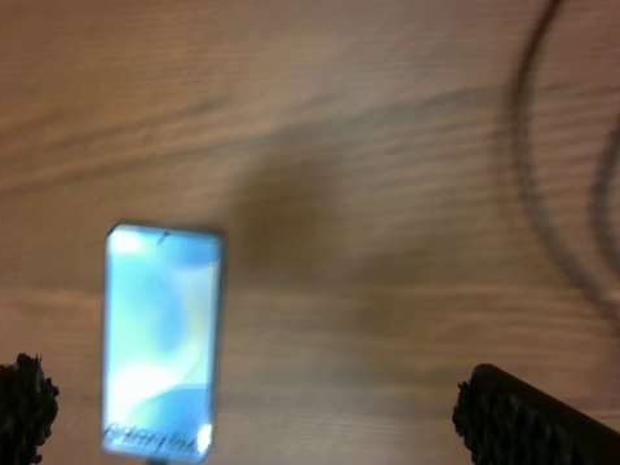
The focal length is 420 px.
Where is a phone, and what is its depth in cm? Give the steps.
Location: (164, 262)
Edges: (105, 342), (216, 345)
Size in the image = sqrt((216 - 105)^2 + (345 - 342)^2) = 111 px
True size: about 7.4 cm
Distance = focal length * true size / size in the image = 420 * 7.4 / 111 = 28.0 cm
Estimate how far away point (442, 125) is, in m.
0.246
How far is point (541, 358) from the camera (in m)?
0.258
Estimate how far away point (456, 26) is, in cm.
23.8
